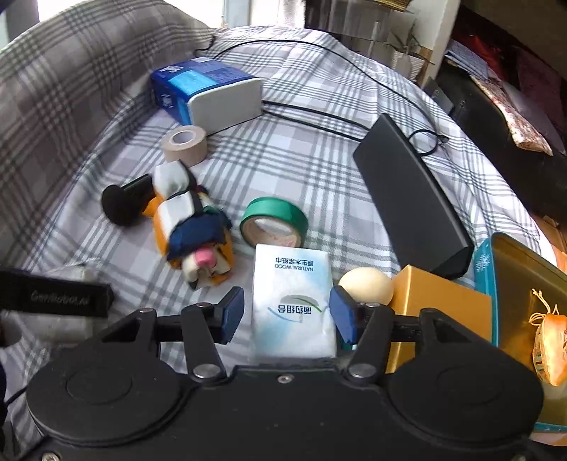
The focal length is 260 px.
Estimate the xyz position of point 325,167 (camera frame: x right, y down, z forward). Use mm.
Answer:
(41, -67, 272)

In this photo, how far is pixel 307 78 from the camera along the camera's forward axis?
412 millimetres

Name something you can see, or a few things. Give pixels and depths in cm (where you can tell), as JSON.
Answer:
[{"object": "black sponge puff", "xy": [119, 209], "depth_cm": 19.2}, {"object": "teal tin tray", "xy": [525, 284]}, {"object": "blue Tempo tissue box", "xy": [209, 90], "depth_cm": 25.0}, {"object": "gold box", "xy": [443, 305]}, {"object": "white tissue pack", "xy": [291, 294], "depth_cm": 13.3}, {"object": "cream sponge ball", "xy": [367, 284], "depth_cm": 16.0}]

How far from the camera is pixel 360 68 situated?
462 mm

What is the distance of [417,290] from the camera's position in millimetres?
154

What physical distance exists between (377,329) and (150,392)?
66 millimetres

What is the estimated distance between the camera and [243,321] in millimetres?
171

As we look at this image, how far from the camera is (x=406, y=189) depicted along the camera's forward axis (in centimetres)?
20.5

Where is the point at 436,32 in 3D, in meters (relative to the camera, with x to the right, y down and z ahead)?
(0.641, -0.850, 0.754)

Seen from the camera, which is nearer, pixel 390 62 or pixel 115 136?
pixel 115 136

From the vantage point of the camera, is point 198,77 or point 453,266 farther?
point 198,77

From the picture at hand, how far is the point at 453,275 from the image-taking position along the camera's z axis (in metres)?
0.189

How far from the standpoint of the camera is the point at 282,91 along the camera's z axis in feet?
1.221

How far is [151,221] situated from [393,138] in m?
0.232

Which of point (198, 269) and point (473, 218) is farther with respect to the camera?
point (473, 218)

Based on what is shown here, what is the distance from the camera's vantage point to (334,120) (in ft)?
1.093

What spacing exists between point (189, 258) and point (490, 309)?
0.218 meters

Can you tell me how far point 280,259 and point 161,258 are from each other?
0.351 ft
